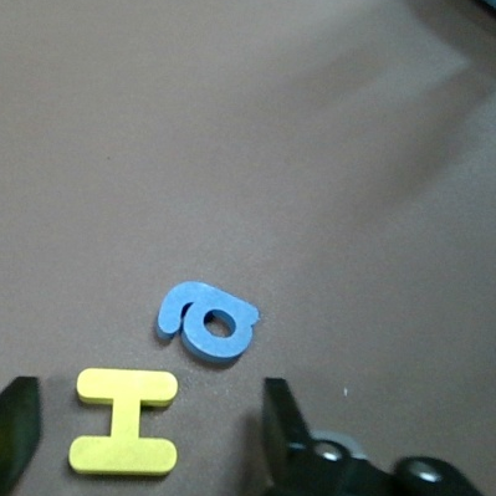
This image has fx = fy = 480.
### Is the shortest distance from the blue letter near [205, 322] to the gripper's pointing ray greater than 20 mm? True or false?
True.

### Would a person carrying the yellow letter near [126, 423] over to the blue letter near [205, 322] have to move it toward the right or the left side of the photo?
Right.

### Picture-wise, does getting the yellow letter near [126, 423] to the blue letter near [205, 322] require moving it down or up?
Up.

